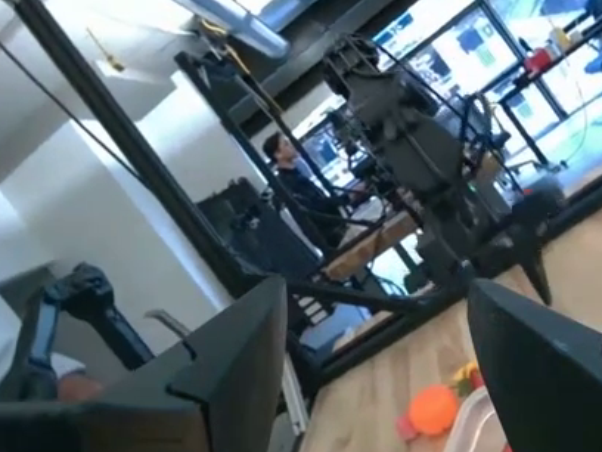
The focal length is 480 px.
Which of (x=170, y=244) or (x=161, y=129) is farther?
(x=161, y=129)

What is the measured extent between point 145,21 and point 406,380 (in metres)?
3.72

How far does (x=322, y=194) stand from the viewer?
268.9 centimetres

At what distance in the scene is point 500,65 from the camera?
389.0 cm

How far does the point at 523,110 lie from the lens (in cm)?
386.1

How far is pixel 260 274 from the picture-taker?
2.688 feet

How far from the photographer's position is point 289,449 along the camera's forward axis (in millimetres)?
698

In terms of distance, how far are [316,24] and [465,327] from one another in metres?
4.04

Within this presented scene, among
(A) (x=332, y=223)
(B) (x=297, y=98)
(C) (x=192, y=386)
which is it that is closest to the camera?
(C) (x=192, y=386)

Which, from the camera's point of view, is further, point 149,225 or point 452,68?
point 452,68

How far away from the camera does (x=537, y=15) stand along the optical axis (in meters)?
3.75

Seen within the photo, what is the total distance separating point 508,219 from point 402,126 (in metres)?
0.14

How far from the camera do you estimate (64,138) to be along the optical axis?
3.70 meters

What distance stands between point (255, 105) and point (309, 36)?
1.09 meters

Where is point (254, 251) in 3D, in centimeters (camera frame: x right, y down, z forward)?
(-18.8, 10.6, 203.0)

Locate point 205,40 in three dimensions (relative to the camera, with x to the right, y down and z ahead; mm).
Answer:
(-819, -1611, 4245)

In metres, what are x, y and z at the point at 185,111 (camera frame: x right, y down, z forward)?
(-0.921, -0.921, 3.955)

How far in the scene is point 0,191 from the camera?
392.9 cm

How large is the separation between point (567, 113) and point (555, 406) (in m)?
4.38

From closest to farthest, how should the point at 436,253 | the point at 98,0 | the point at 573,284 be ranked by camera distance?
the point at 436,253
the point at 573,284
the point at 98,0

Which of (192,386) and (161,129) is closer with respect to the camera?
(192,386)

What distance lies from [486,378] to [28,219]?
4.34 metres

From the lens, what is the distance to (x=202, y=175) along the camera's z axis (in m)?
3.95
